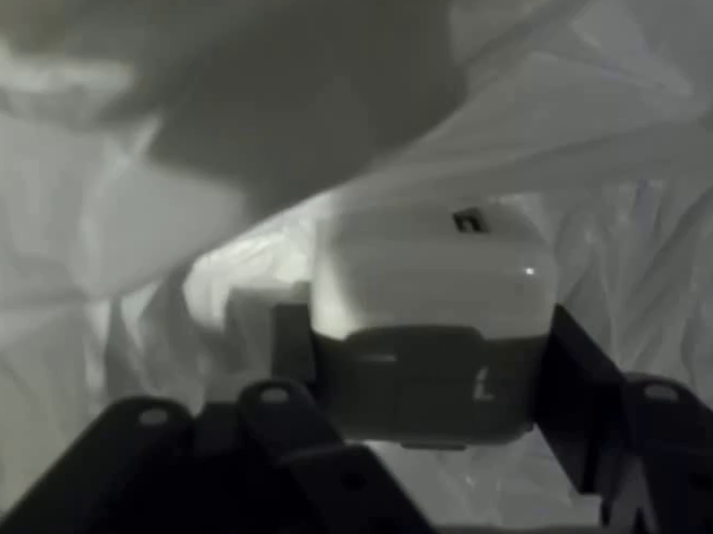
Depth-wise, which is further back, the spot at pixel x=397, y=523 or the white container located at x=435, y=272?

My answer is the white container located at x=435, y=272.

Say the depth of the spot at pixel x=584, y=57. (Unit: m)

0.156 m from the camera.

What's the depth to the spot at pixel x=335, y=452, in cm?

Around 10.3 cm.

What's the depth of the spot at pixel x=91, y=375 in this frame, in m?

Somewhere near 0.190 m.

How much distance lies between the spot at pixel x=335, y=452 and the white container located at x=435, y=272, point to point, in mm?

Around 51 mm, point to point.

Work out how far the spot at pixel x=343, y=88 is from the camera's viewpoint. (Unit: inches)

Depth: 6.2 in.

